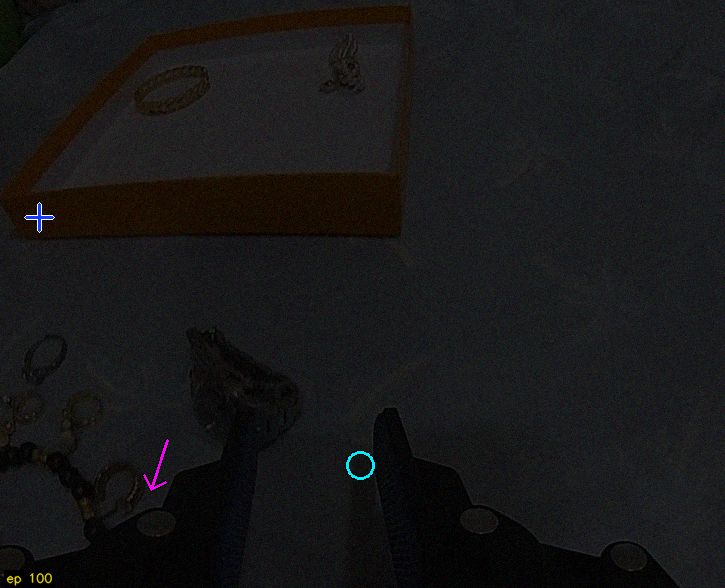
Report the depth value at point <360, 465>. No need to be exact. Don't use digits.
fourteen centimetres
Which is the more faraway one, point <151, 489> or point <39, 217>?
point <39, 217>
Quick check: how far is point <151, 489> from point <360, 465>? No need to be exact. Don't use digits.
seven centimetres
